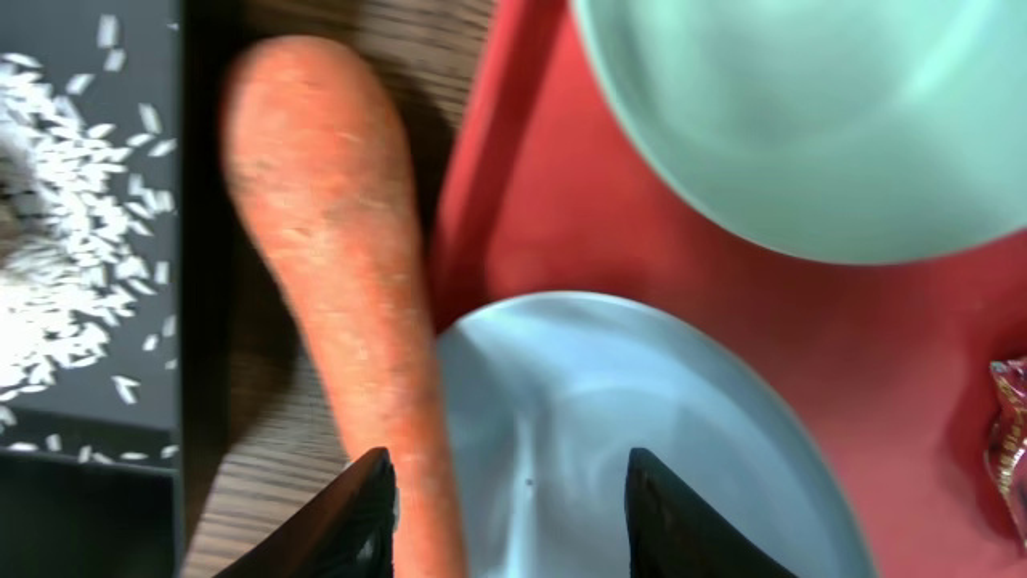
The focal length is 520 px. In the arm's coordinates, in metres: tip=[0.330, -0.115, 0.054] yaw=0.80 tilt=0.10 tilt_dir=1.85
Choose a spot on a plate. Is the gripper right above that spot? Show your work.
Plate: at (583, 378)
Going straight down, the gripper lands at: (502, 355)
Offset right in the picture ≈ 0.023 m
Offset up in the picture ≈ -0.010 m
Picture right, in the arm's axes = (cos(yaw), sin(yaw)) = (cos(0.80), sin(0.80)) = (0.697, 0.717)
Picture up, in the arm's axes = (-sin(yaw), cos(yaw)) = (-0.717, 0.697)
Move = offset right · picture right + offset up · picture up = 0.023 · (0.697, 0.717) + (-0.010) · (-0.717, 0.697) = (0.023, 0.010) m
New position = tip + move = (0.330, -0.115) + (0.023, 0.010) = (0.353, -0.105) m
Distance to move = √(0.023² + 0.010²) = 0.025 m
Lined up (within 0.02 m)? 0.025 ≥ 0.02, so no
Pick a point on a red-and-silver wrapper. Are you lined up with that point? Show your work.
Red-and-silver wrapper: at (1000, 466)
Going straight down, the gripper lands at: (502, 355)
Offset right in the picture ≈ 0.170 m
Offset up in the picture ≈ -0.052 m
Picture right, in the arm's axes = (cos(yaw), sin(yaw)) = (cos(0.80), sin(0.80)) = (0.697, 0.717)
Picture up, in the arm's axes = (-sin(yaw), cos(yaw)) = (-0.717, 0.697)
Move = offset right · picture right + offset up · picture up = 0.170 · (0.697, 0.717) + (-0.052) · (-0.717, 0.697) = (0.156, 0.086) m
New position = tip + move = (0.330, -0.115) + (0.156, 0.086) = (0.486, -0.029) m
Distance to move = √(0.156² + 0.086²) = 0.178 m
Lined up (within 0.02 m)? 0.178 ≥ 0.02, so no
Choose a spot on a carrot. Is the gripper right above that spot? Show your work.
Carrot: at (315, 138)
Going straight down, the gripper lands at: (502, 355)
Offset right in the picture ≈ -0.037 m
Offset up in the picture ≈ 0.056 m
Picture right, in the arm's axes = (cos(yaw), sin(yaw)) = (cos(0.80), sin(0.80)) = (0.697, 0.717)
Picture up, in the arm's axes = (-sin(yaw), cos(yaw)) = (-0.717, 0.697)
Move = offset right · picture right + offset up · picture up = -0.037 · (0.697, 0.717) + 0.056 · (-0.717, 0.697) = (-0.066, 0.013) m
New position = tip + move = (0.330, -0.115) + (-0.066, 0.013) = (0.264, -0.102) m
Distance to move = √((-0.066)² + 0.013²) = 0.067 m
Lined up (within 0.02 m)? 0.067 ≥ 0.02, so no
